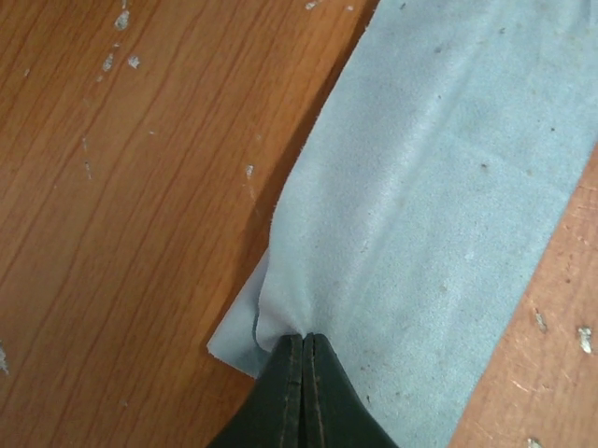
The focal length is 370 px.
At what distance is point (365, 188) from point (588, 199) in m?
0.060

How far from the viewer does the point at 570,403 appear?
91 mm

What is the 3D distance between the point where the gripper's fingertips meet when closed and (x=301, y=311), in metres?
0.012

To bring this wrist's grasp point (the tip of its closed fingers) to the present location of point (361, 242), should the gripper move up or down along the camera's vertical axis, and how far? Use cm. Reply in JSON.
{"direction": "up", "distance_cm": 3.0}

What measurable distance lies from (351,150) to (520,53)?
5.7 cm

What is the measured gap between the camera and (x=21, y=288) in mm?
112

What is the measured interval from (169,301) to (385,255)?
6.3 centimetres

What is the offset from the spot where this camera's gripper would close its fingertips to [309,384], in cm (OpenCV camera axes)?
(0.1, -0.2, -2.0)

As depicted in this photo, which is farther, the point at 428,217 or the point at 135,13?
the point at 135,13

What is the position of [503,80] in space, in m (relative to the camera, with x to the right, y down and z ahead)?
(0.060, -0.042, 0.105)

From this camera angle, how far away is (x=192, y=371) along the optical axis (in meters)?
0.102

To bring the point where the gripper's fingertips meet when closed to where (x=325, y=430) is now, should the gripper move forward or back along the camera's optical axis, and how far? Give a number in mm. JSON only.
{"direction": "back", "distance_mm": 43}

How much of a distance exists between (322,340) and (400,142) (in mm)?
58

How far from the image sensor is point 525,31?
0.106 meters

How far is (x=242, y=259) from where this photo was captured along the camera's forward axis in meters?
0.106

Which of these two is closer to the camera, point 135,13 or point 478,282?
point 478,282

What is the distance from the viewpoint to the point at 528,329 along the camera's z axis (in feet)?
0.309

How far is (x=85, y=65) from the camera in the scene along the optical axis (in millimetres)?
122

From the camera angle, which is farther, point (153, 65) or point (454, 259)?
point (153, 65)

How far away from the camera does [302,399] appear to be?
73mm

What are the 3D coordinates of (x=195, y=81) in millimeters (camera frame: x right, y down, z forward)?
(-32, -46, 116)

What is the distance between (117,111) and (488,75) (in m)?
0.115

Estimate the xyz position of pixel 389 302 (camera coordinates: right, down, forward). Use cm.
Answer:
(2.5, 2.1, 9.8)

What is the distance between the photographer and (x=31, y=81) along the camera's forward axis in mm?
123

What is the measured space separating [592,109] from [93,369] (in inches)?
6.29
